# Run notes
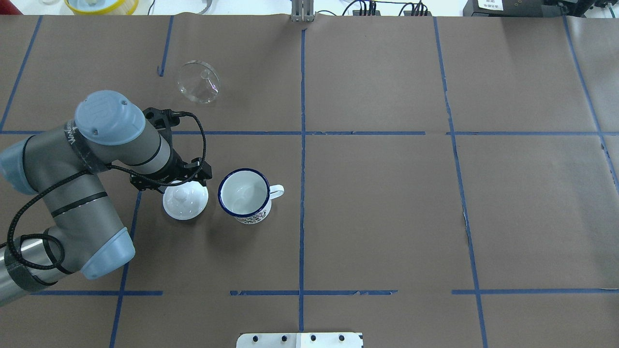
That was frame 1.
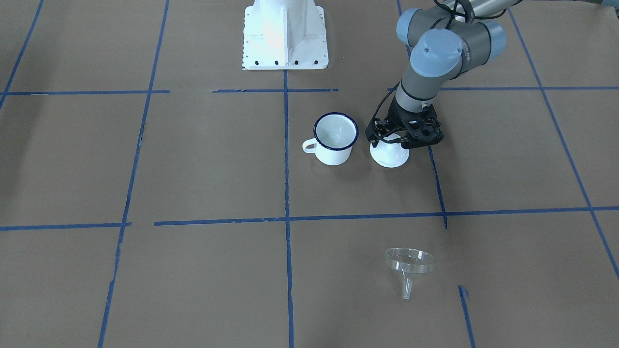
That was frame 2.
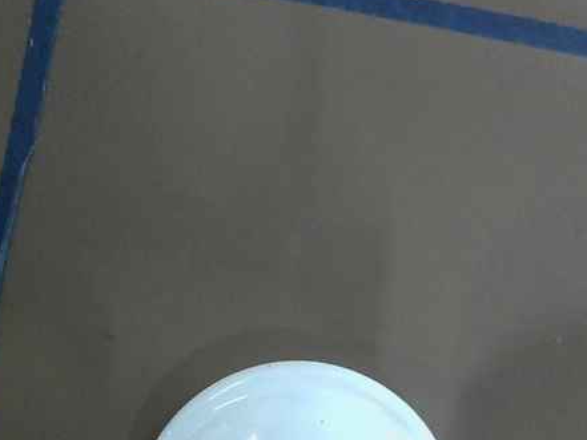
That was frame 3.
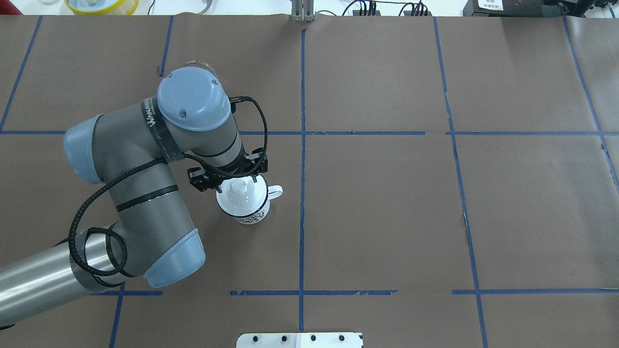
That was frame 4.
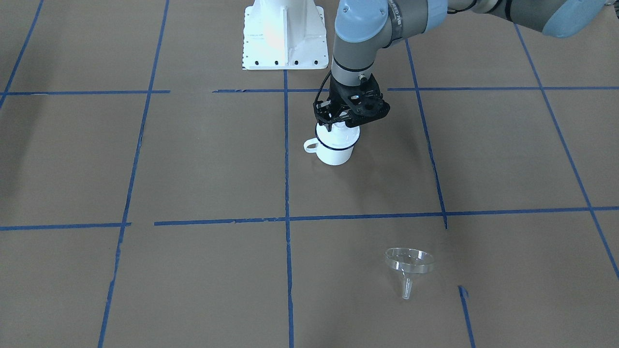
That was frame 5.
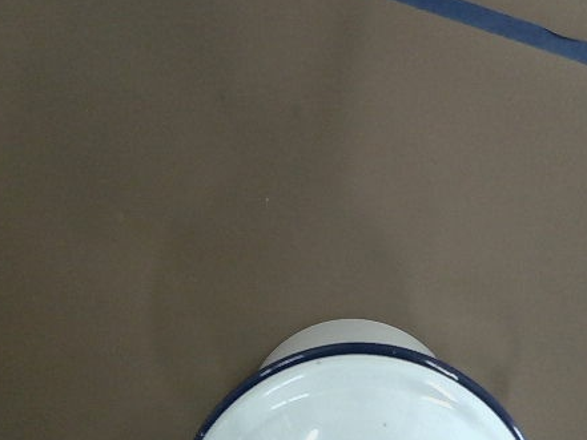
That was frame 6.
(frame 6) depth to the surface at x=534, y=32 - 272 millimeters
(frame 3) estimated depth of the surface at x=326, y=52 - 219 millimeters
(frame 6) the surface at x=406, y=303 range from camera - 275 millimeters
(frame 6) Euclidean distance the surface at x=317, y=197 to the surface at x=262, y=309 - 56 millimeters
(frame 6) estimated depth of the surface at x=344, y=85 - 278 millimeters
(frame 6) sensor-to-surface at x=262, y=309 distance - 279 millimeters
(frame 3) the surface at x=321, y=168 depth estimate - 217 millimeters
